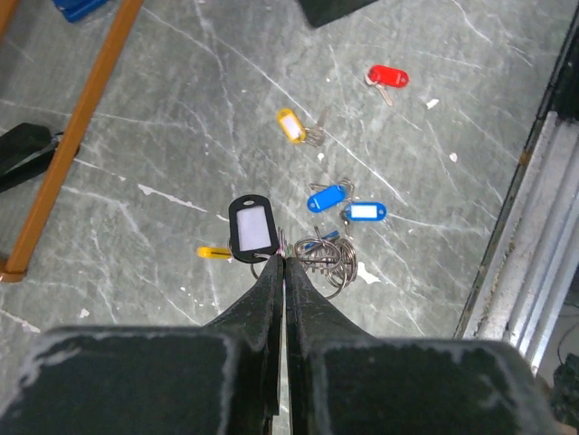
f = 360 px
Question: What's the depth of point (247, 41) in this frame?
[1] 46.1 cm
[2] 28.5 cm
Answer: [1]

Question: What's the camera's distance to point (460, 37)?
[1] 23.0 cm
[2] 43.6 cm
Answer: [2]

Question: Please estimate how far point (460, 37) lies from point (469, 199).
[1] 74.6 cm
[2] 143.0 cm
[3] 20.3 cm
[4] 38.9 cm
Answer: [3]

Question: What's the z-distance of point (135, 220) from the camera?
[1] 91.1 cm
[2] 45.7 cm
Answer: [2]

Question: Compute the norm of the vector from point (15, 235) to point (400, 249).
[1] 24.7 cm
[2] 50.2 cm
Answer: [2]

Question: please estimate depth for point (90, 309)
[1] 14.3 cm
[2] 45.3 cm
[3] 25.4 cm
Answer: [2]

